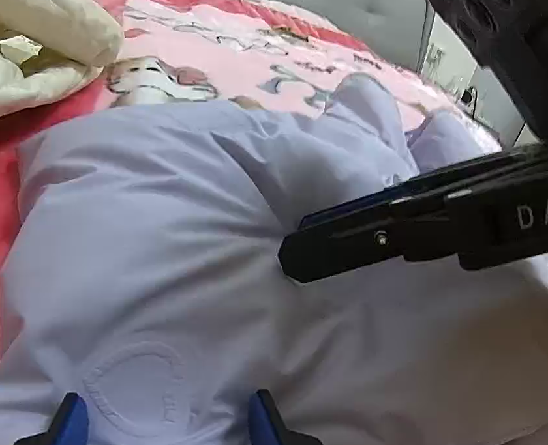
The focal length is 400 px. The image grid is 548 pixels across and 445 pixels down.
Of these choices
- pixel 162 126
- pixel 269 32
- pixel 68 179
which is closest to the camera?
pixel 68 179

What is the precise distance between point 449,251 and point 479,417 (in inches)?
2.57

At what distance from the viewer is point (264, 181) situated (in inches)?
6.83

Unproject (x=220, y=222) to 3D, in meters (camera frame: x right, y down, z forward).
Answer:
(-0.020, 0.000, 0.148)

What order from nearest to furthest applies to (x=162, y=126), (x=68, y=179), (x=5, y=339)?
(x=5, y=339) → (x=68, y=179) → (x=162, y=126)

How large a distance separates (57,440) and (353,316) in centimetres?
10.1

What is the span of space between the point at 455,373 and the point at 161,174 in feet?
0.424

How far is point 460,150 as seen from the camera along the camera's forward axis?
1.188 ft

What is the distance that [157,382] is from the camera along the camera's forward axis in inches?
4.28

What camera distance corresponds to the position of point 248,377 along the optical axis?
0.120 m

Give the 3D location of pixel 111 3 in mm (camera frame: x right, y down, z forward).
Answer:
(-350, -565, 832)

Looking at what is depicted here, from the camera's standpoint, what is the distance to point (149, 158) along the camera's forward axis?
151mm

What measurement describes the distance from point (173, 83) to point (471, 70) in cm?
217.6

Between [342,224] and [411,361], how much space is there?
0.051 m

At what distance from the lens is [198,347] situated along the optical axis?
0.392 feet

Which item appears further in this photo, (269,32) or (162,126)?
(269,32)

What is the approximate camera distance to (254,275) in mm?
142

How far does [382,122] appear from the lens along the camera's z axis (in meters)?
0.325

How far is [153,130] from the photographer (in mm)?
166

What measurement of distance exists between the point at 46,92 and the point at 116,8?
2.415 feet

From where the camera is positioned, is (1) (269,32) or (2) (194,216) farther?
(1) (269,32)

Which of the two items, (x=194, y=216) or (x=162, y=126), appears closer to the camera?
(x=194, y=216)

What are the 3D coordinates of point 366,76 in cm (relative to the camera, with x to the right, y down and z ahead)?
(9.3, -14.1, 36.2)
